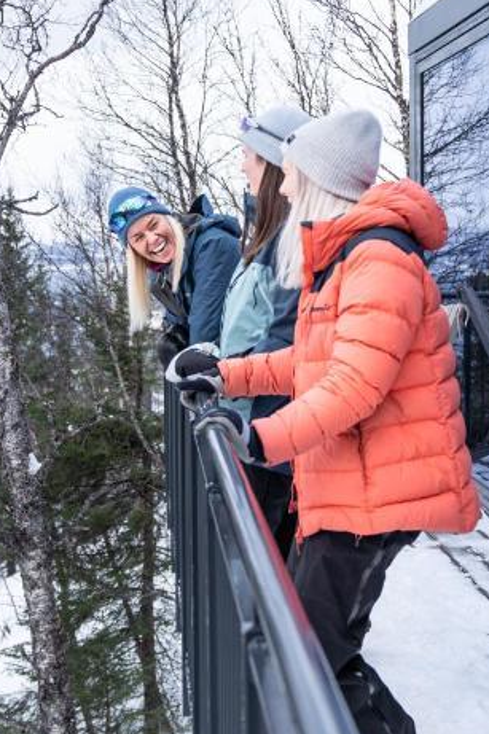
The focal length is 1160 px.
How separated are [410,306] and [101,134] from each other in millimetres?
20249

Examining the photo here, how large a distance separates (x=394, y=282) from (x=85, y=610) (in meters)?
18.4

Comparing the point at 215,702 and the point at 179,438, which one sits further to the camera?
the point at 179,438

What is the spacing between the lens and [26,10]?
12.8m

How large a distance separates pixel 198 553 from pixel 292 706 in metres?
2.00

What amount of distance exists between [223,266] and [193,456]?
826 millimetres

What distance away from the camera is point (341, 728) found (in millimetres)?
857

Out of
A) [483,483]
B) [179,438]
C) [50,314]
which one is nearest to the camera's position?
[179,438]

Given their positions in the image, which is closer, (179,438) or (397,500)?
(397,500)

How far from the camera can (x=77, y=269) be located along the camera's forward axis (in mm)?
21289

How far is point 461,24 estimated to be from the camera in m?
6.87

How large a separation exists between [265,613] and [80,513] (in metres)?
18.4

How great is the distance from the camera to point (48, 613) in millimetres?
13415

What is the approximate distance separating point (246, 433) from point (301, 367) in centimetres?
27

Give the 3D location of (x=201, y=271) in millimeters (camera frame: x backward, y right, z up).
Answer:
(-4023, -148, 331)

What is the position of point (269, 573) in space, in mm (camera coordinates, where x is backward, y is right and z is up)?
(-1242, 27, -219)

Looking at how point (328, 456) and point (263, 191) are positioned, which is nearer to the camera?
point (328, 456)

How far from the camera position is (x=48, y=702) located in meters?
13.4

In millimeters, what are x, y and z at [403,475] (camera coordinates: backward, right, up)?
(-2517, 344, -233)

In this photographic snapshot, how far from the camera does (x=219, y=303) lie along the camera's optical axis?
402 cm

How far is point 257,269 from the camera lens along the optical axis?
328 cm

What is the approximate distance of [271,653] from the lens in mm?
1073

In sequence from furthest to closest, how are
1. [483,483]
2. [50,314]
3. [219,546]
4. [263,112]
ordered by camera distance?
[50,314] → [483,483] → [263,112] → [219,546]
